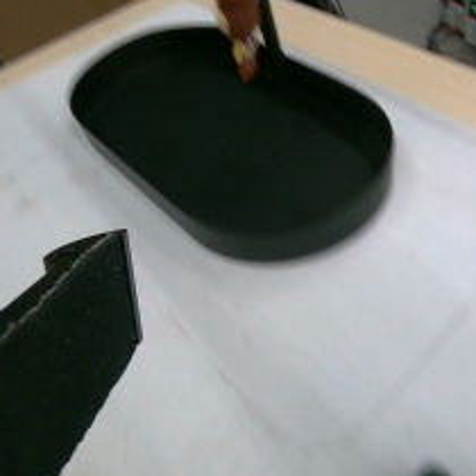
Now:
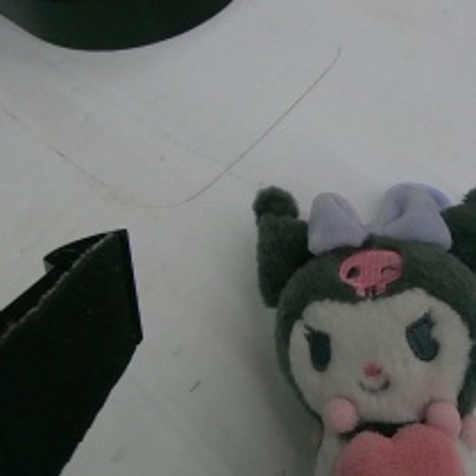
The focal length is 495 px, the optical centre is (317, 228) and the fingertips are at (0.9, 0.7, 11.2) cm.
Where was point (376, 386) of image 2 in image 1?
out of view
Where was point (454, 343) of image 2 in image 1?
out of view
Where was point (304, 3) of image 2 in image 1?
[443, 227]
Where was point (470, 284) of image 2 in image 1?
out of view
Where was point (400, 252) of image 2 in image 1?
out of view
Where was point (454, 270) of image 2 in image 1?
out of view
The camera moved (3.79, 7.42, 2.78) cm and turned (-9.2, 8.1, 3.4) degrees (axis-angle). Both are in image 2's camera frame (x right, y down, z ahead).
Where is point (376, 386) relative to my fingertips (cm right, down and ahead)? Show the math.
Match in image 1: out of view, so can't triangulate
Estimated depth ≈ 12.5 cm
Right of the camera = (x - centre x) * depth / focal length = (376 - 317) * 12.5 / 495 = 1.5 cm
Down from the camera = (y - centre y) * depth / focal length = (386 - 228) * 12.5 / 495 = 4.0 cm
From the fingertips = (right, down, depth) - fingertips = (1.5, 4.0, 12.5) - (0.9, 0.7, 11.2) = (0.6, 3.3, 1.3) cm
Is that point where the fingertips would close? no
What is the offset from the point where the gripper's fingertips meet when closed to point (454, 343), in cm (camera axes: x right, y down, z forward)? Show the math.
Match in image 1: out of view, so can't triangulate
Estimated depth ≈ 12.6 cm
Right of the camera = (x - centre x) * depth / focal length = (454 - 317) * 12.6 / 495 = 3.5 cm
Down from the camera = (y - centre y) * depth / focal length = (343 - 228) * 12.6 / 495 = 2.9 cm
From the fingertips = (right, down, depth) - fingertips = (3.5, 2.9, 12.6) - (0.9, 0.7, 11.2) = (2.6, 2.2, 1.4) cm
Is that point where the fingertips would close? no
